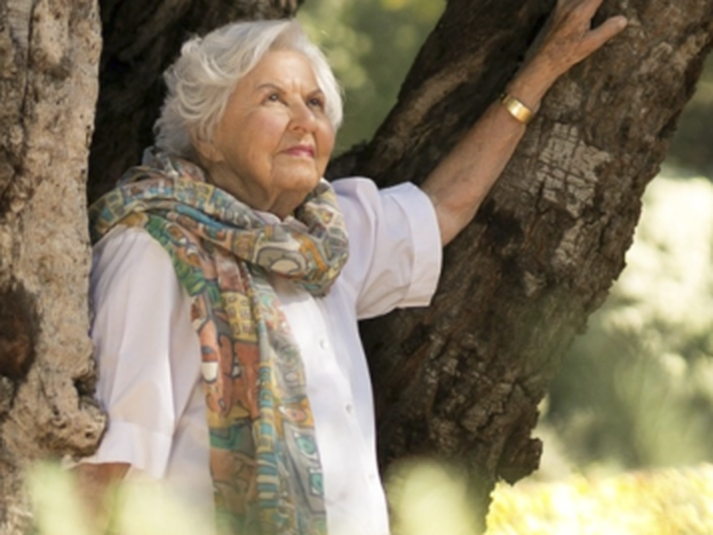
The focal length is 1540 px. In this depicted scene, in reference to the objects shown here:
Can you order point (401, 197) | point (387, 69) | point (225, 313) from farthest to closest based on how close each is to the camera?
point (387, 69) → point (401, 197) → point (225, 313)

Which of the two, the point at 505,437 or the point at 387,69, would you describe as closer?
the point at 505,437

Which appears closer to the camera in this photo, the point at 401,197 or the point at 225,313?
the point at 225,313

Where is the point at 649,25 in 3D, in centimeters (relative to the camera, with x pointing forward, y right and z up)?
(341, 64, 53)

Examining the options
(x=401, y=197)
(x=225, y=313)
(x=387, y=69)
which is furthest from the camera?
(x=387, y=69)

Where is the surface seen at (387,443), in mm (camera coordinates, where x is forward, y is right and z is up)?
(3446, 69, -393)

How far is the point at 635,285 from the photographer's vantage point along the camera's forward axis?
13506 mm

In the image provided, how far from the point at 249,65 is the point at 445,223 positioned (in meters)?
0.60

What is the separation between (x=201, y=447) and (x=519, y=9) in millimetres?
1439

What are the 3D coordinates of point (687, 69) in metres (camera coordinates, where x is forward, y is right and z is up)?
(3.46, 0.73, 0.44)

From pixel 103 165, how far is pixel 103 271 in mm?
1052

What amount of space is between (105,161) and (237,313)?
46.2 inches

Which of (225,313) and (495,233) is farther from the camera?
(495,233)

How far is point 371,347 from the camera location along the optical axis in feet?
11.6

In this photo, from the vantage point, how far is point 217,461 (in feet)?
8.86

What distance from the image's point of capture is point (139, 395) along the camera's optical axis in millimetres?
2621

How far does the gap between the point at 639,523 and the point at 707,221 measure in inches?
562

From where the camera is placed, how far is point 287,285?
9.70 feet

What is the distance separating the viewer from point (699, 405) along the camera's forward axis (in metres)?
1.07

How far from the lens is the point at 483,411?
345 cm

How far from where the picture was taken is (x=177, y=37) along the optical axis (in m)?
3.90

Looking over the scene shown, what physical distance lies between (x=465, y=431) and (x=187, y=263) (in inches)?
37.5

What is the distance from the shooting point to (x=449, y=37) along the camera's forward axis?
3713 mm
